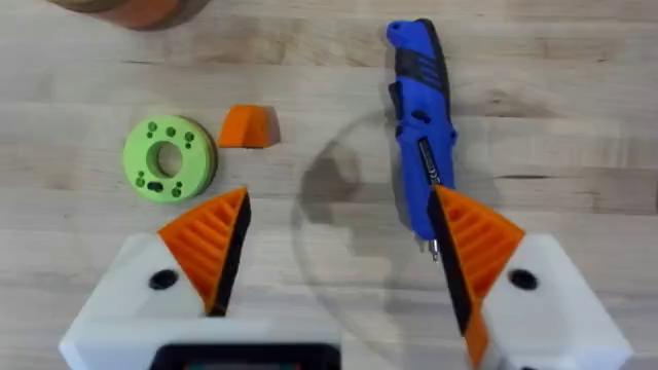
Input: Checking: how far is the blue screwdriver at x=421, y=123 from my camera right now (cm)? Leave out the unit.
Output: 33.6
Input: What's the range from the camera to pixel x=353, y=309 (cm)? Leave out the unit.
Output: 39.4
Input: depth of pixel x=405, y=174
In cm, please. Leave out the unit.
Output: 34.8
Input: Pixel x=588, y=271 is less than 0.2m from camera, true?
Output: no
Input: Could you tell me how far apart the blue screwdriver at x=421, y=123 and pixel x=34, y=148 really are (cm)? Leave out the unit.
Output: 40.4
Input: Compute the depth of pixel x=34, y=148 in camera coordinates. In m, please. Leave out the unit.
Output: 0.402
